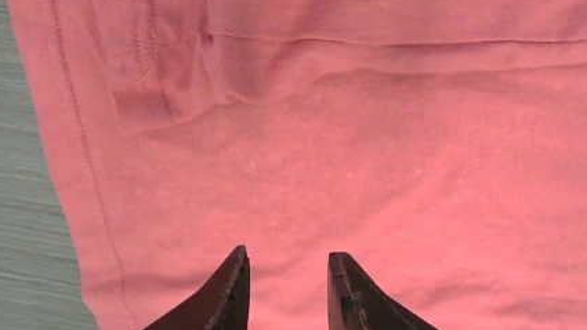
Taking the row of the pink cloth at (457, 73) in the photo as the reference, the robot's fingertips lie below it.
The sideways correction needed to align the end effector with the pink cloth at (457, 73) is 0.061 m to the right.
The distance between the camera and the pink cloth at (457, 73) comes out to 0.199 m.
